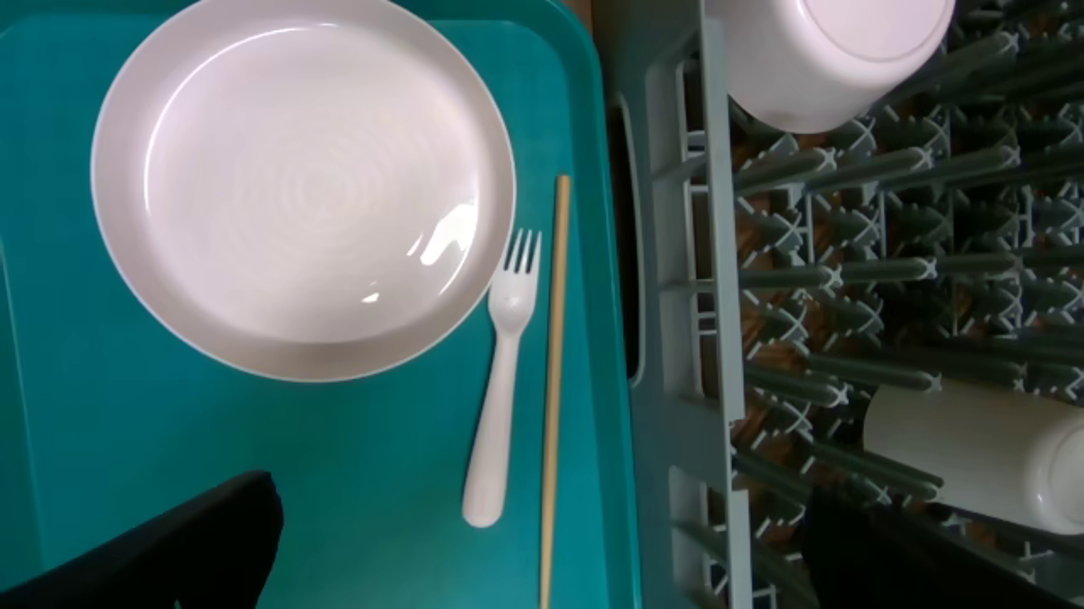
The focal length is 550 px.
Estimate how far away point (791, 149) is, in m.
0.302
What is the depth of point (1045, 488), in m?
0.237
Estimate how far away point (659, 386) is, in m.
0.270
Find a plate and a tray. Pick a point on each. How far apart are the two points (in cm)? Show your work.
Plate: pixel (305, 178), depth ≈ 27.0 cm
Tray: pixel (104, 459), depth ≈ 25.7 cm
Offset in the image plane ≈ 16.3 cm
Depth offset = 27.0 - 25.7 = 1.3 cm
Total distance = √(offset in the image plane² + depth offset²) = √(16.3² + 1.3²) = 16.4 cm
